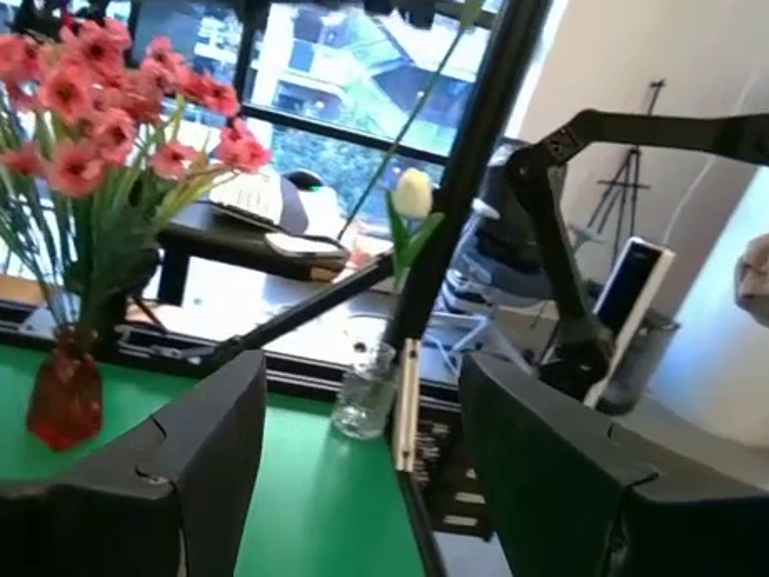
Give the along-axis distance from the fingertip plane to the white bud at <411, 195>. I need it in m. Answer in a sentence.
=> Measured along the approach axis, the fingertips are short of the white bud at <411, 195> by 0.359 m.
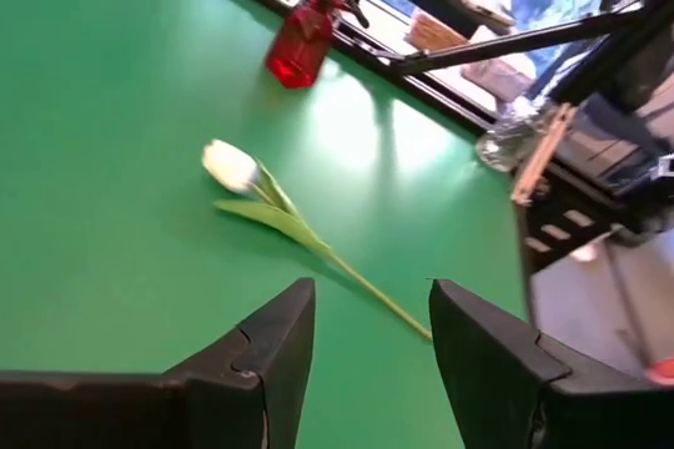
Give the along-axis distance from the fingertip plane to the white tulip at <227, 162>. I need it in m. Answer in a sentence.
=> Measured along the approach axis, the fingertips are short of the white tulip at <227, 162> by 0.231 m.
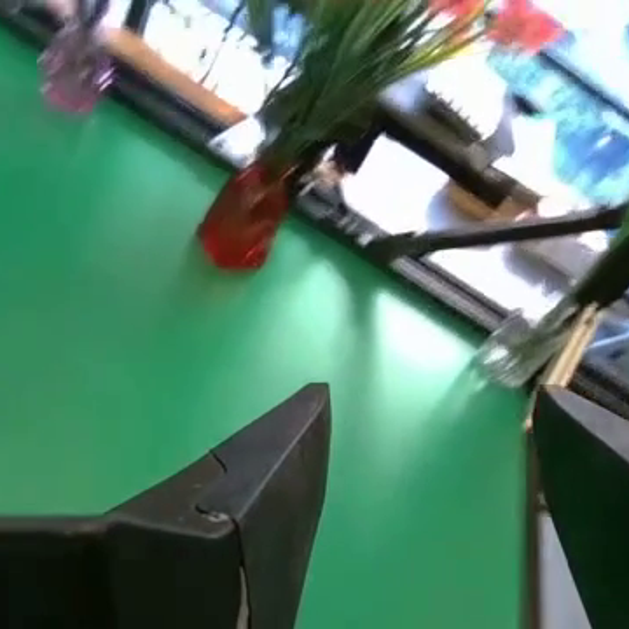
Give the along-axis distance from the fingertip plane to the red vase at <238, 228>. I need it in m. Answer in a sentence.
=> Measured along the approach axis, the fingertips are short of the red vase at <238, 228> by 0.398 m.
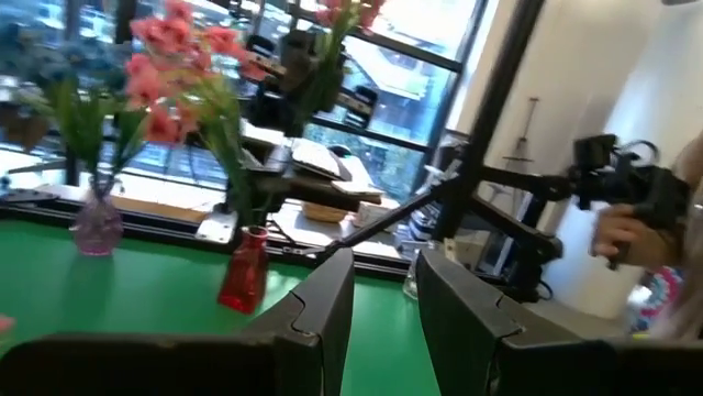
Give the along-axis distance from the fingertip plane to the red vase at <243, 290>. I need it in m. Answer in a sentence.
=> Measured along the approach axis, the fingertips are short of the red vase at <243, 290> by 0.316 m.
